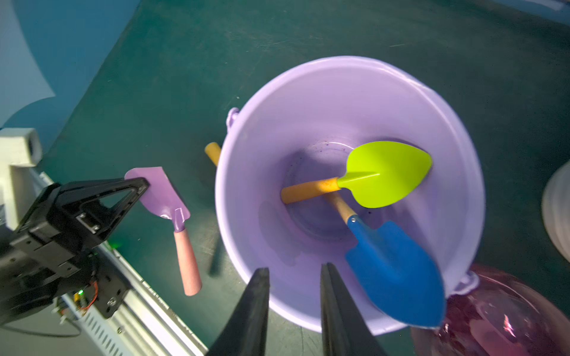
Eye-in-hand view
* **finger-to-purple trowel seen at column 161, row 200 gap:** 24.5 cm.
* **end effector approach distance the bucket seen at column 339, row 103:** 17.2 cm.
* **the bucket offset above or below gripper aim (wrist camera):** 4.7 cm up.
* **the bucket offset from gripper (L/R):** 5.9 cm to the right.
